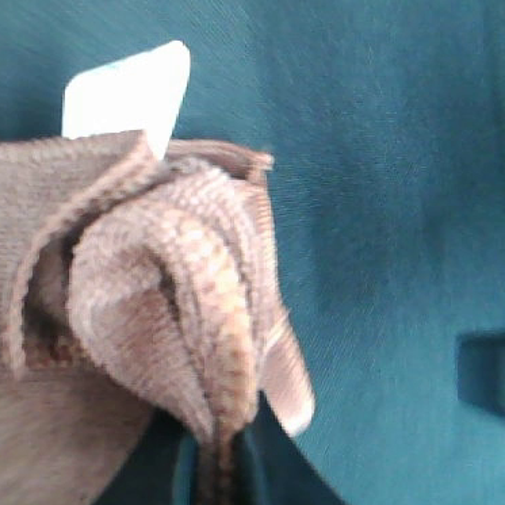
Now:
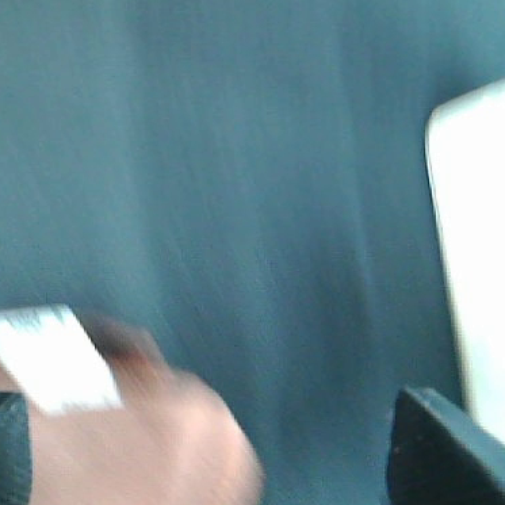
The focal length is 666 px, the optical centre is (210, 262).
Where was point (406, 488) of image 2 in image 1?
on the gripper
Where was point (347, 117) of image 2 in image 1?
out of view
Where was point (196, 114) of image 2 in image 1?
out of view
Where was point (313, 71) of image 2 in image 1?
out of view
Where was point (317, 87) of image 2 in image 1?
out of view
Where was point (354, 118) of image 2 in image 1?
out of view
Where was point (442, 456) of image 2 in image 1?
on the gripper
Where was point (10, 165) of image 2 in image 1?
out of view
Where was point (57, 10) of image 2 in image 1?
out of view
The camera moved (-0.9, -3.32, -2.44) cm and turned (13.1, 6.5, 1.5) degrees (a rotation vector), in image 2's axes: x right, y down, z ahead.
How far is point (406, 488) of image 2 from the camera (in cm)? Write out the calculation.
Match in image 1: it moves with the camera, so can't triangulate
Depth by eye ≈ 11.3 cm
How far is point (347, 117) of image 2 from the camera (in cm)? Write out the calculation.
Match in image 1: out of view, so can't triangulate
Depth by eye ≈ 41.7 cm
